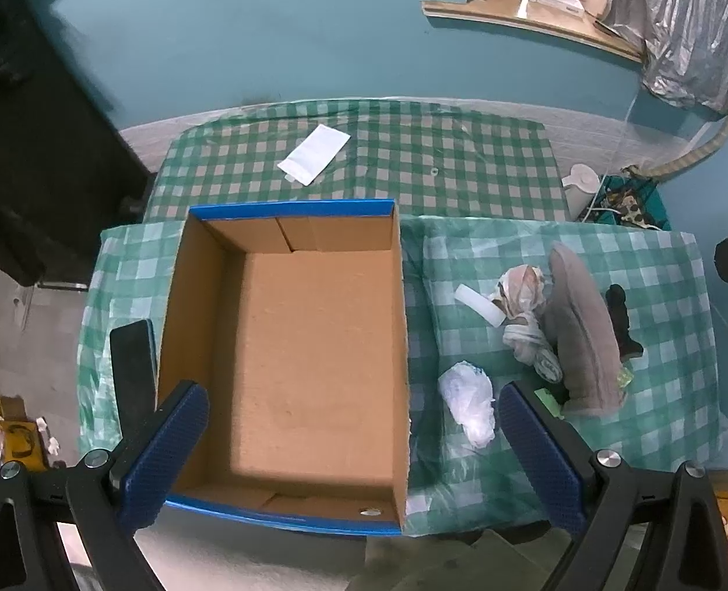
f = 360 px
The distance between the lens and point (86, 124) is seventy-five centimetres.
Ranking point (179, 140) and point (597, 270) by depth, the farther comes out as point (179, 140).
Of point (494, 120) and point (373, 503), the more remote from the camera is point (494, 120).
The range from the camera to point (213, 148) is ninety-three centimetres.
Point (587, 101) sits eighty-one centimetres from the camera.
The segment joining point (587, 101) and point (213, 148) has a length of one hundred fifteen centimetres.
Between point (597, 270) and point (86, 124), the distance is one hundred thirty-one centimetres.
